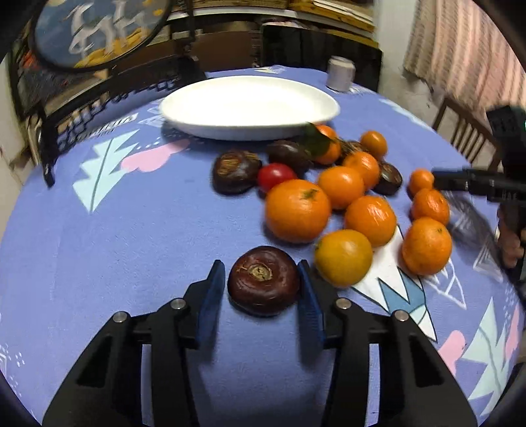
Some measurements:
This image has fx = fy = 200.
Edge to edge, how wide is the dark brown round fruit at (263,279)? I need it in centimetres. Round it. Tell me briefly.
Best guess: 4 cm.
Can you estimate how far the dark brown round fruit at (263,279) is from the white plate at (236,107)? I need it in centimetres. Round it. Tell me briefly.
approx 27 cm
Estimate how far from the lens the dark brown round fruit at (263,279) is. I need it in centimetres. Round it. Tell me briefly.
10 cm or so.
